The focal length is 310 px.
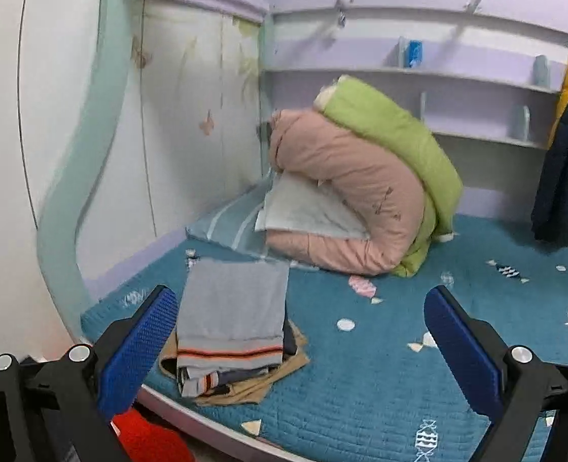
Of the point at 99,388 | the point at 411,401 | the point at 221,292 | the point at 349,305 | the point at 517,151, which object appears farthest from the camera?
the point at 517,151

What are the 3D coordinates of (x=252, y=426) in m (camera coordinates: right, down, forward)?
(-0.058, 0.346, 0.467)

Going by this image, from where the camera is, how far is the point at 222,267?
2.129 feet

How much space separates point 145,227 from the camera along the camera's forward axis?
89.8 cm

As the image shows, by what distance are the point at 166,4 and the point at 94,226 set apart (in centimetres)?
69.3

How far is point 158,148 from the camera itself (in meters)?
0.88

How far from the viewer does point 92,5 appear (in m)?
0.50

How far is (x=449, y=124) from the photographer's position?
1077mm

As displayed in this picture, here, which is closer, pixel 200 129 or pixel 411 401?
pixel 411 401

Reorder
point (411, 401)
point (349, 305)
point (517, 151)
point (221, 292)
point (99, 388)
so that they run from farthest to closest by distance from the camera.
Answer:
point (517, 151) → point (349, 305) → point (221, 292) → point (411, 401) → point (99, 388)

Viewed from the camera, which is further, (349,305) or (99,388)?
(349,305)

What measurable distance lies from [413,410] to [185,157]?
3.163 ft

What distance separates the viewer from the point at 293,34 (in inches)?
47.52

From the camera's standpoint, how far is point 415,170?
846mm

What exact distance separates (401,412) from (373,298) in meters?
0.36

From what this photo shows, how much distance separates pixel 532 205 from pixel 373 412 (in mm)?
1188

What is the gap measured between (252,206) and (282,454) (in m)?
0.86

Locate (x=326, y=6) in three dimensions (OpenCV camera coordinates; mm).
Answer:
(174, -952, 1067)

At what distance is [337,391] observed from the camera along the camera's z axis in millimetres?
529

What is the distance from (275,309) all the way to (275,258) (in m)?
0.40

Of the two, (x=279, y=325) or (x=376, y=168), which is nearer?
(x=279, y=325)

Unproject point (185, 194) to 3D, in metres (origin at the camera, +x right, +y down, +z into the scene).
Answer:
(-0.340, -0.121, 1.033)

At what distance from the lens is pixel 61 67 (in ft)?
1.64
